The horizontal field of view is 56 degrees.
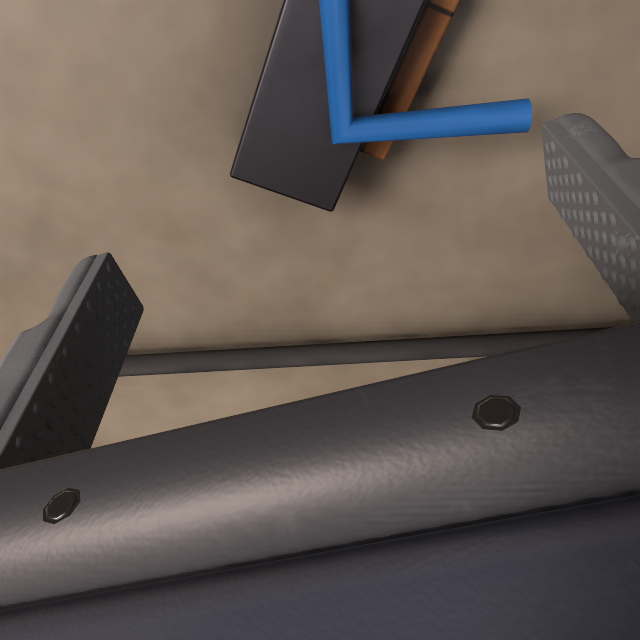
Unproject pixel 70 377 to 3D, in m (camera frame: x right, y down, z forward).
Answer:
(-0.053, 0.012, 0.127)

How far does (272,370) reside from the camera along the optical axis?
0.466 m

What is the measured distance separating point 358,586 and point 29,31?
0.356 m

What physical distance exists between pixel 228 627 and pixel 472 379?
0.034 metres

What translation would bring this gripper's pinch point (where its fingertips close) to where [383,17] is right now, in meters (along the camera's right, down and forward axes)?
(0.028, -0.113, 0.119)

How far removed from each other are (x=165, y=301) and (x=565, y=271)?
27.8cm

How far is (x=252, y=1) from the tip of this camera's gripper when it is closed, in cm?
21.2

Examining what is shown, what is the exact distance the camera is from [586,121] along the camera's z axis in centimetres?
13.1

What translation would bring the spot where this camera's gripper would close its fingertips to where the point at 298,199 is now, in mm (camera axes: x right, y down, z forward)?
(-12, -41, 175)

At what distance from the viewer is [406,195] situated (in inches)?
14.81

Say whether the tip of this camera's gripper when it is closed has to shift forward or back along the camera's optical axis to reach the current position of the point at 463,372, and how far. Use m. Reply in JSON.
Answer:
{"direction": "back", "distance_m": 0.087}

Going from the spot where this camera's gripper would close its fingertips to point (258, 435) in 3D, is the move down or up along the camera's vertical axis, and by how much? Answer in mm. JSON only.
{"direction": "down", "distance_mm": 38}

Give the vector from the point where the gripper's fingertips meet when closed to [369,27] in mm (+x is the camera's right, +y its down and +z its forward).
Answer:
(22, -110, 122)

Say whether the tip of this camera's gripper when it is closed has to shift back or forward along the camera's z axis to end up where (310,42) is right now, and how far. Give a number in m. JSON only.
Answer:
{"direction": "forward", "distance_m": 0.126}

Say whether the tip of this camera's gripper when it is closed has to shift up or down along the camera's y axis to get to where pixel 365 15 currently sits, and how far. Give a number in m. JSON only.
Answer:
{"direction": "up", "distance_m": 0.114}

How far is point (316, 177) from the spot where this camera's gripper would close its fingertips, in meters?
0.174

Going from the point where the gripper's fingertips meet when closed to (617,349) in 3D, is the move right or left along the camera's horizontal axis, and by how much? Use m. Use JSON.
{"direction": "right", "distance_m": 0.030}

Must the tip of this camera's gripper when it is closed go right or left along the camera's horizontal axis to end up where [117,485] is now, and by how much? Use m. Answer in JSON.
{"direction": "left", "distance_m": 0.024}

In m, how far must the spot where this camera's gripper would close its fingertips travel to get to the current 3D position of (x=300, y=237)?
0.242

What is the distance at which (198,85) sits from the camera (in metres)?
0.335
